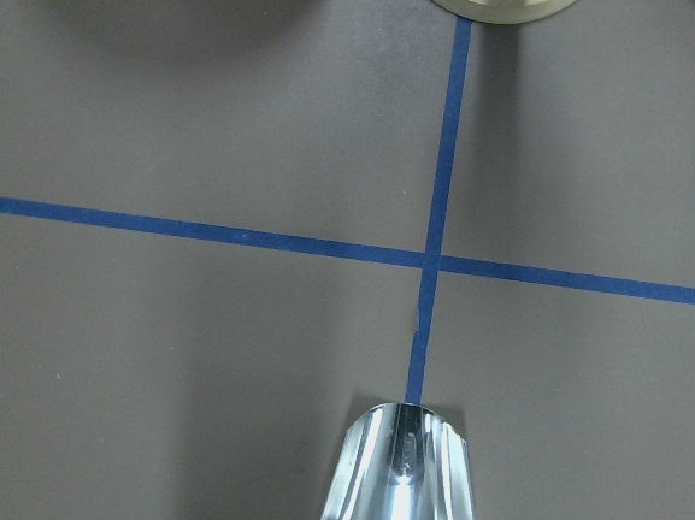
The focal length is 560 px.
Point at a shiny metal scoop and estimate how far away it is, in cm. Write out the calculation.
Position in the image: (400, 502)
Opposite edges: (333, 480), (469, 480)
Apparent size = 469 − 333 = 136 px
Real size ≈ 8.1 cm
Depth = focal length × real size ÷ apparent size = 560 × 8.1 ÷ 136 = 33.4 cm
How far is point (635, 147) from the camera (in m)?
0.355
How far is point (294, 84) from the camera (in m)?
0.355
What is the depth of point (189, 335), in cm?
34.7
